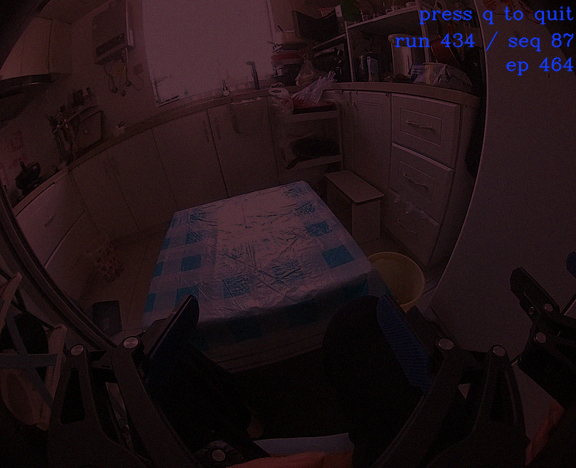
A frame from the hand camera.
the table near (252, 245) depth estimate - 53.6 centimeters.
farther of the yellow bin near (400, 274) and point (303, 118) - Point (303, 118).
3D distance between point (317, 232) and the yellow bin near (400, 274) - 36.3 centimeters.
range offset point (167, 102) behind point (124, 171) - 26.8 centimeters.
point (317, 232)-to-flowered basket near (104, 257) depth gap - 47.0 centimeters.
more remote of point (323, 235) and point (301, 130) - Point (301, 130).
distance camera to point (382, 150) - 90.9 centimeters.
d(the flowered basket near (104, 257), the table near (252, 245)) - 114.0 centimeters.
